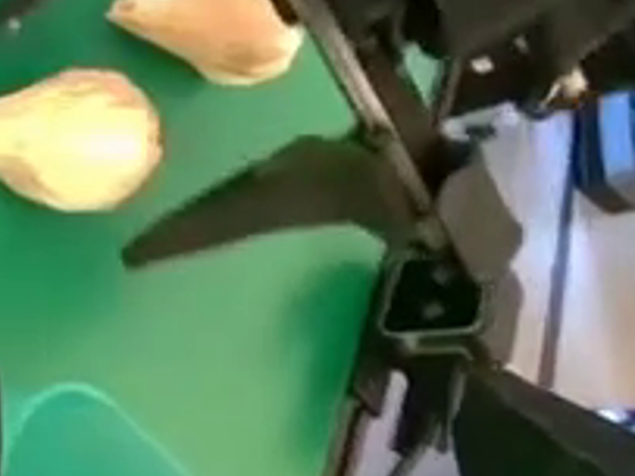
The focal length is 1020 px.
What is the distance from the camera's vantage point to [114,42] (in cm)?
33.0

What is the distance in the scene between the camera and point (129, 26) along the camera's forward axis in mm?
330

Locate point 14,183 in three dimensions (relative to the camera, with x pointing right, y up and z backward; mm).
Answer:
(-83, 15, -266)

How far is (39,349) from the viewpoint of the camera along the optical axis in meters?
0.278

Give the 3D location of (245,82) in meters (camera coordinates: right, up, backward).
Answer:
(-0.027, 0.055, -0.364)

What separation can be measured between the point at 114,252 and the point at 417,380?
13.9 cm

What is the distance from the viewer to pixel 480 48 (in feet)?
0.804

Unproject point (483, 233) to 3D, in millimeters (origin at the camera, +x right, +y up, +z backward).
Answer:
(44, 1, -298)

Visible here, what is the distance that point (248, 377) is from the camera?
0.354 meters

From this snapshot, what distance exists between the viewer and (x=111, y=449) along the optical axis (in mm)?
215

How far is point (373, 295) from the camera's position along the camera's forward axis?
42.3 cm

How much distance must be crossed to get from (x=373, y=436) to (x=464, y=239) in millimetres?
135

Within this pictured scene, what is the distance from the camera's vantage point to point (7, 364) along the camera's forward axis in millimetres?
268

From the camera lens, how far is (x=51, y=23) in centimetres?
30.7
